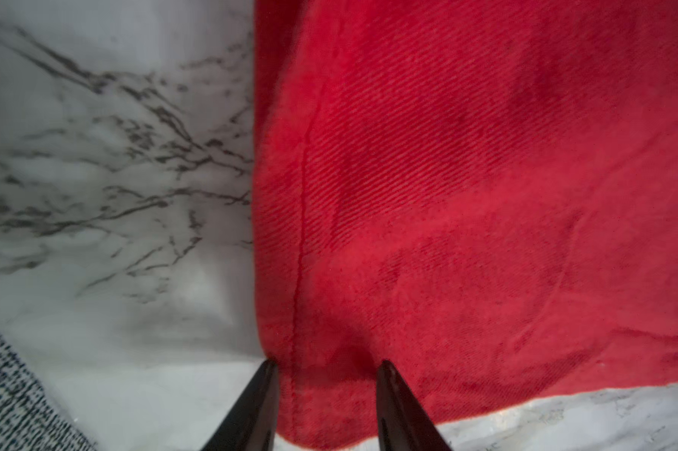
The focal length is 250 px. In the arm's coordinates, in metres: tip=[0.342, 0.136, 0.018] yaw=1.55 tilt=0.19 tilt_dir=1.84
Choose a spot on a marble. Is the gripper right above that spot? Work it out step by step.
Marble: pixel (102, 91)
Going straight down, the gripper lands at: (322, 366)
Offset right in the picture ≈ -0.051 m
Offset up in the picture ≈ 0.088 m
Picture right, in the arm's axes = (cos(yaw), sin(yaw)) = (cos(1.55), sin(1.55)) = (0.021, 1.000)
Picture up, in the arm's axes = (-sin(yaw), cos(yaw)) = (-1.000, 0.021)
Move = offset right × picture right + offset up × picture up = -0.051 × (0.021, 1.000) + 0.088 × (-1.000, 0.021) = (-0.089, -0.049) m
New position = tip + move = (0.342, 0.136) + (-0.089, -0.049) = (0.253, 0.087) m
Length of the move = √((-0.089)² + (-0.049)²) = 0.102 m
Lined up (within 0.02 m)? 0.102 ≥ 0.02, so no
